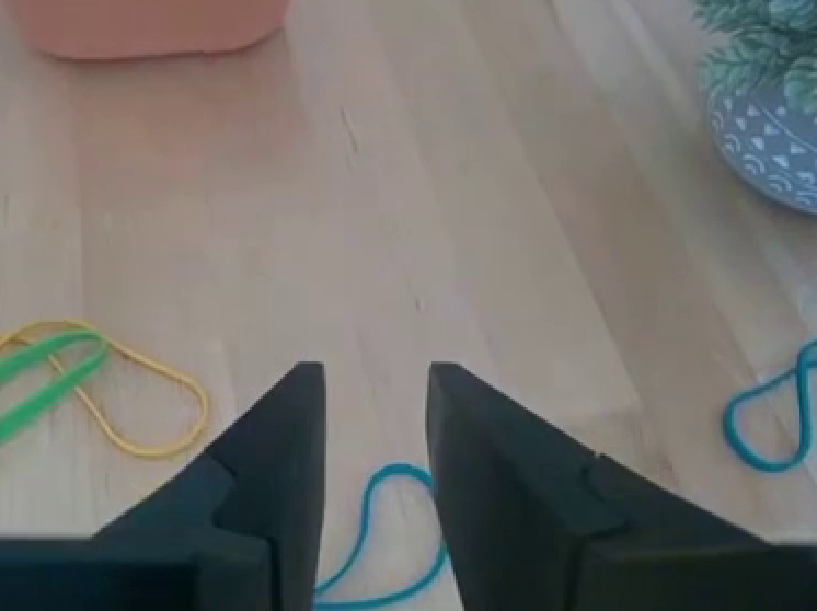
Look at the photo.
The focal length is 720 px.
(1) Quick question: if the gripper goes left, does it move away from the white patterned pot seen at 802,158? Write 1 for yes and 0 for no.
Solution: 1
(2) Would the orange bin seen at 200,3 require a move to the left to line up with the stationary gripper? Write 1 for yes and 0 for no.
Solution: 0
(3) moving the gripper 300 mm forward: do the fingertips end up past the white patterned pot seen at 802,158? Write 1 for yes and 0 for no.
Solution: 1
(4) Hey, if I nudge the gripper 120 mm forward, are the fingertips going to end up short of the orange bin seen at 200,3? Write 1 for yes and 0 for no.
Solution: 1
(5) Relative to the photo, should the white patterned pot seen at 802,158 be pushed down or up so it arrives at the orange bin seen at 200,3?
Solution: up
